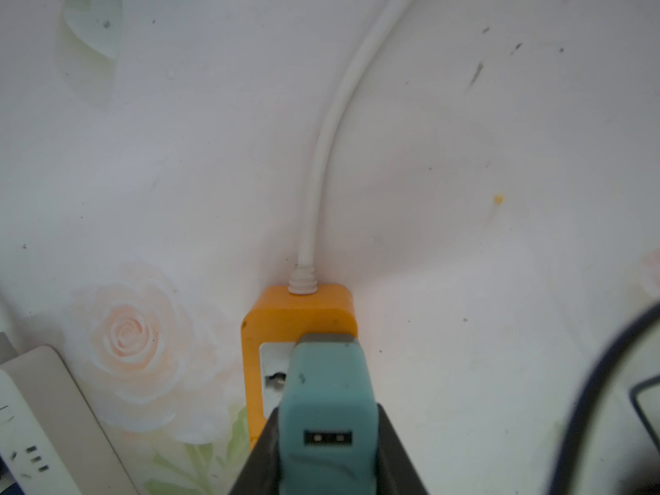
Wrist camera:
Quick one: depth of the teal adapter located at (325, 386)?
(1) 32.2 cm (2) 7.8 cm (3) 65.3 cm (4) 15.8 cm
2
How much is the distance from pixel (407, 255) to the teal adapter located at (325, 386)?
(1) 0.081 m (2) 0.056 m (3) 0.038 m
1
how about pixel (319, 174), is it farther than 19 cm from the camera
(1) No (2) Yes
1
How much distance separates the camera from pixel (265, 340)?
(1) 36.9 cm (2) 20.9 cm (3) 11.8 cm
3
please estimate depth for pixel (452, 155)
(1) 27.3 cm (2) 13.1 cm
2
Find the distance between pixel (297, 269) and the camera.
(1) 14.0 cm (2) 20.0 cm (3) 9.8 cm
1
